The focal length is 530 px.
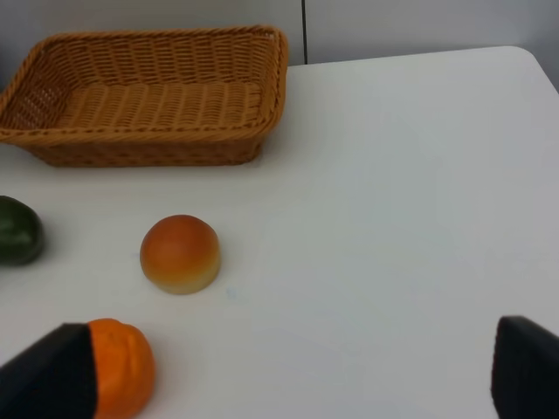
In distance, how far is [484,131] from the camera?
21.96 inches

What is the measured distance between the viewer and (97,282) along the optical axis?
464 millimetres

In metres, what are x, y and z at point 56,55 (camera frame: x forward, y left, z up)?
(0.628, 0.264, 0.182)

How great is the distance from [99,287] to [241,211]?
0.469 feet

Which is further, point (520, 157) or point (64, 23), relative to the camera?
point (64, 23)

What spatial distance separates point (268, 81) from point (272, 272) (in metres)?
0.228

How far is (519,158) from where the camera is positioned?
52.8 centimetres

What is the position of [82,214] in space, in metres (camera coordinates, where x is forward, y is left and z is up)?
(0.519, 0.193, -0.004)

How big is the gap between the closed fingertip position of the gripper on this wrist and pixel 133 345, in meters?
0.266

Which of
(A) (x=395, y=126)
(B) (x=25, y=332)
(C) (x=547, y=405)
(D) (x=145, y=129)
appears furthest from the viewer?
(A) (x=395, y=126)

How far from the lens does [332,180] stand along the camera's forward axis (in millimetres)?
526

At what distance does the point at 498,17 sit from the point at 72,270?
545mm

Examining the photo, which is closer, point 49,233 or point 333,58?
point 49,233

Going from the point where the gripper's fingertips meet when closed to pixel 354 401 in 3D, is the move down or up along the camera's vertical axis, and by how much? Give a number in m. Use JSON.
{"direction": "down", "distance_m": 0.105}

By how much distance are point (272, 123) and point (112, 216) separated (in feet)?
0.586

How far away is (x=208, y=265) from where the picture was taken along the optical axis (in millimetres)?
434

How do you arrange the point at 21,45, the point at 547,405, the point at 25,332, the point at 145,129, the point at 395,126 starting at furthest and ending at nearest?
the point at 21,45 → the point at 395,126 → the point at 145,129 → the point at 25,332 → the point at 547,405

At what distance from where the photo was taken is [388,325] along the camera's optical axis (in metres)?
0.416

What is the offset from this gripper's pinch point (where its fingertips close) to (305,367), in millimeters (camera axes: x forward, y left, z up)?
(277, -15, -87)

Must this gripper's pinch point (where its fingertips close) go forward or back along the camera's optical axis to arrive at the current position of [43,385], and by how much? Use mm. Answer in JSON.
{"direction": "back", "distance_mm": 33}

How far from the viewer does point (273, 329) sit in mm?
420

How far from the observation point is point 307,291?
44.1 cm

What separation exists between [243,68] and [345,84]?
0.124 metres

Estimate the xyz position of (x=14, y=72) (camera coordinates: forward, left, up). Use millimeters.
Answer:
(693, 345, 179)

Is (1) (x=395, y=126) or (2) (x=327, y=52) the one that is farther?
(2) (x=327, y=52)

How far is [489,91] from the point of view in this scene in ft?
1.975

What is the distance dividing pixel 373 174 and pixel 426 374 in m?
0.209
